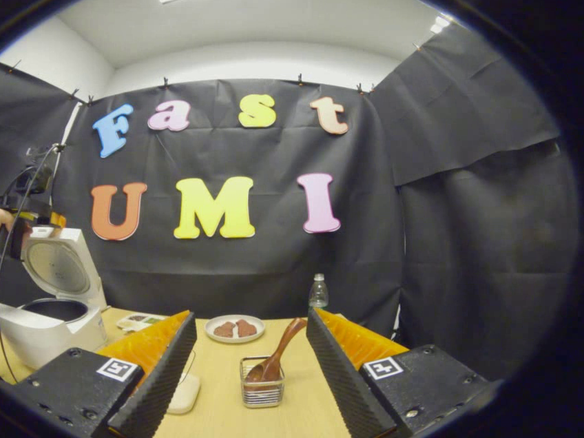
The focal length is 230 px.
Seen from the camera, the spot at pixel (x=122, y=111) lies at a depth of 0.805 metres.
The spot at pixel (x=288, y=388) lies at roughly 0.330 metres from the camera.
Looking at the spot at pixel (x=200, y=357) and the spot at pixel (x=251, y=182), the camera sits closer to the spot at pixel (x=200, y=357).
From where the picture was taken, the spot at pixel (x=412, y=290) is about 0.902 metres away.
